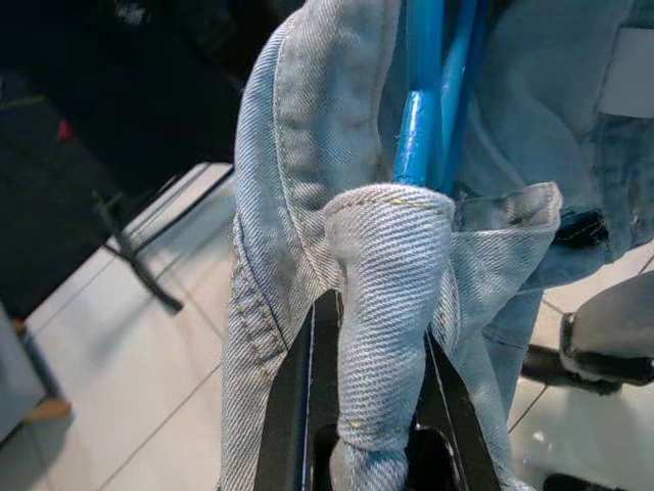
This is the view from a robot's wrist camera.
Straight-line distance, the point at [400, 314] to the denim @ [387, 266]: 0.7 centimetres.
From the look of it, the denim @ [387, 266] is 6.1 centimetres from the camera.
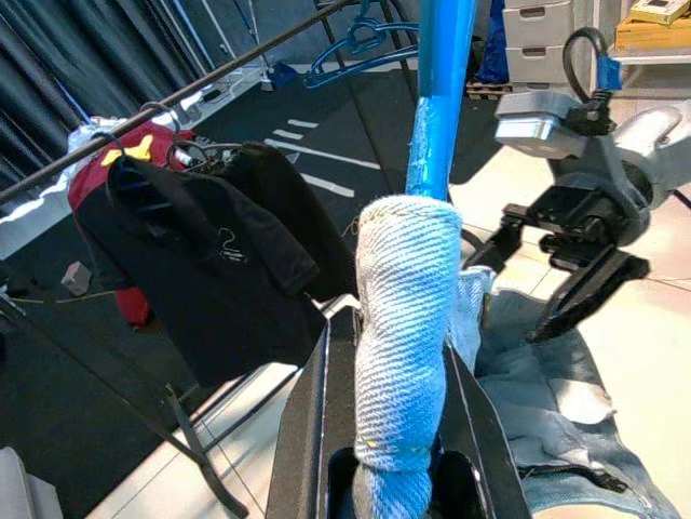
Straight-line distance, the point at [239, 247] to the point at [303, 400]: 75.5 centimetres.
From the look of it, the point at [606, 128] is 26.1 centimetres from the camera.
